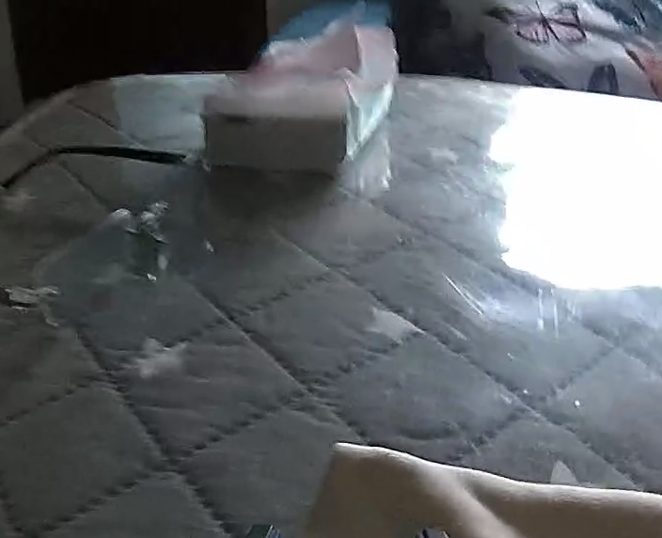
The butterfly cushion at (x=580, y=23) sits 147.2 cm from the camera.
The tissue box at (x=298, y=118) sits 38.1 cm from the camera.
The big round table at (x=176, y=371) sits 24.4 cm from the camera.
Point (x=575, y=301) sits 28.4 cm from the camera.
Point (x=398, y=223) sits 34.4 cm from the camera.
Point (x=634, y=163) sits 42.9 cm from the camera.
